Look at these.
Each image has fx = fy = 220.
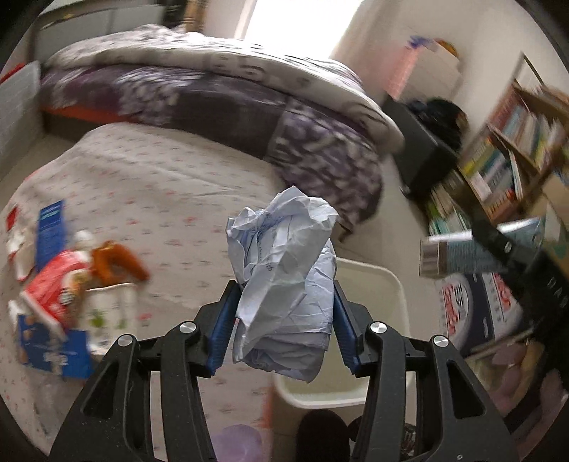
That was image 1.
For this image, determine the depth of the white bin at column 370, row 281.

About 37.0cm

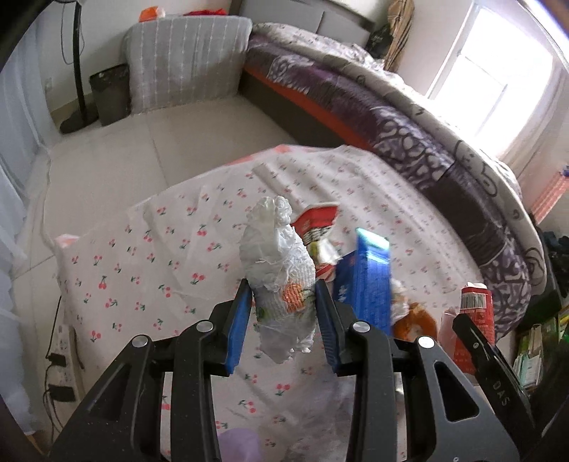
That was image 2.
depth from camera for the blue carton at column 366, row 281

About 24.9cm

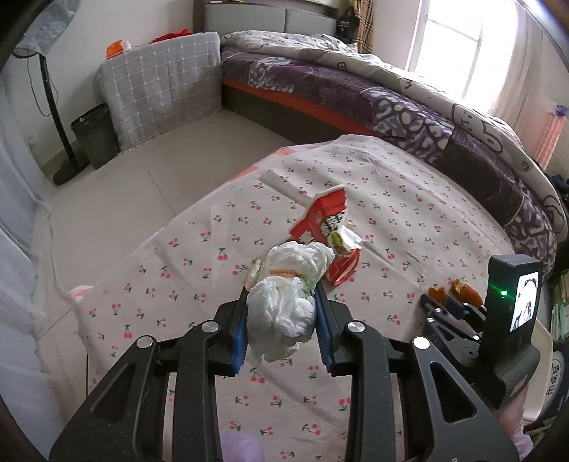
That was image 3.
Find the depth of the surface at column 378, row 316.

About 22.2cm

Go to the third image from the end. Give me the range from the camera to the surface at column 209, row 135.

About 45.8cm

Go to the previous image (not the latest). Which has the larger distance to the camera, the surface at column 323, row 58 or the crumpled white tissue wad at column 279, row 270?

The surface at column 323, row 58

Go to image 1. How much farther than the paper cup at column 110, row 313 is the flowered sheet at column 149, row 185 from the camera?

About 13.9cm

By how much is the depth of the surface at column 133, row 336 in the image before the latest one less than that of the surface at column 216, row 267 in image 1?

9.2cm

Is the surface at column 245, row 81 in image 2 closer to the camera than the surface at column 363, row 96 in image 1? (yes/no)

No

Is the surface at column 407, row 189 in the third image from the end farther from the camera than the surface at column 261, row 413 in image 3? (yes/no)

Yes

